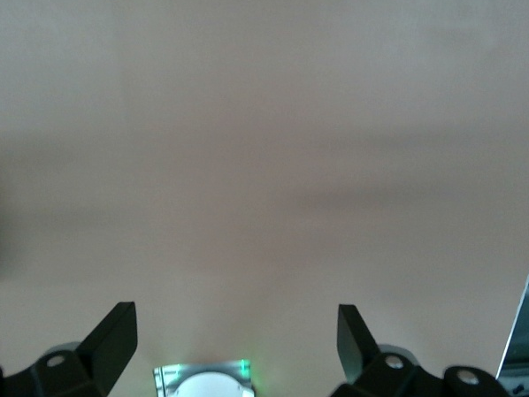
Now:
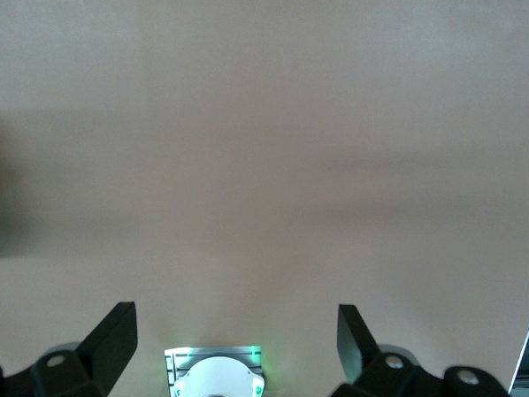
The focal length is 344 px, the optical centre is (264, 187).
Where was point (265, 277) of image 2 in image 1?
[253, 293]
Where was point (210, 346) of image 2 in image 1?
[199, 362]
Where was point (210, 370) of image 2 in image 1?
[200, 385]
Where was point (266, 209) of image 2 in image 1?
[252, 227]
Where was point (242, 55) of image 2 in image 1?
[223, 76]
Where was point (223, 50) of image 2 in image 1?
[203, 72]
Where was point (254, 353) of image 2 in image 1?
[243, 367]
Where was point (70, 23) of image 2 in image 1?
[42, 46]
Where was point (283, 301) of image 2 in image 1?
[271, 316]
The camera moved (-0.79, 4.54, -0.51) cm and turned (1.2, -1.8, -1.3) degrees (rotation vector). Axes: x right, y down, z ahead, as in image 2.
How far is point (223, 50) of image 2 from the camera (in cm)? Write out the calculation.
Same point in image 1: (203, 72)
Lens distortion: small
Without the rotation = (203, 72) rotated by (-1.2, 1.8, 1.3) degrees = (217, 79)
Parallax in y = 79 - 50 = 29 px
Pixels from centre = 79 - 187 = -108 px
Depth = (focal length * move down - pixels from centre * move ahead) / parallax = (344 * 4.54 - (-108) * (-0.51)) / 29 = (1561.76 - 55.08) / 29 = 1506.68 / 29 = 52.0 cm
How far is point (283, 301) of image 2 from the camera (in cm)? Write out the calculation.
Same point in image 1: (271, 316)
Lens distortion: small
Without the rotation = (271, 316) rotated by (-1.2, 1.8, 1.3) degrees = (279, 325)
Parallax in y = 325 - 301 = 24 px
Pixels from centre = 325 - 187 = 138 px
Depth = (focal length * move down - pixels from centre * move ahead) / parallax = (344 * 4.54 - 138 * (-0.51)) / 24 = (1561.76 - (-70.38)) / 24 = 1632.14 / 24 = 68.0 cm
